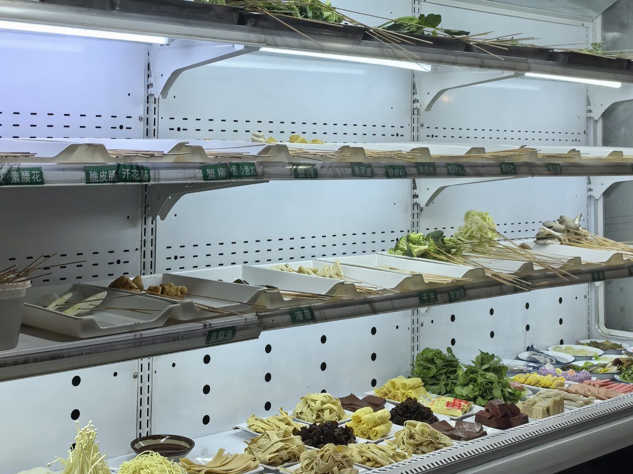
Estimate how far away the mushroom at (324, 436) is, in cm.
244.3
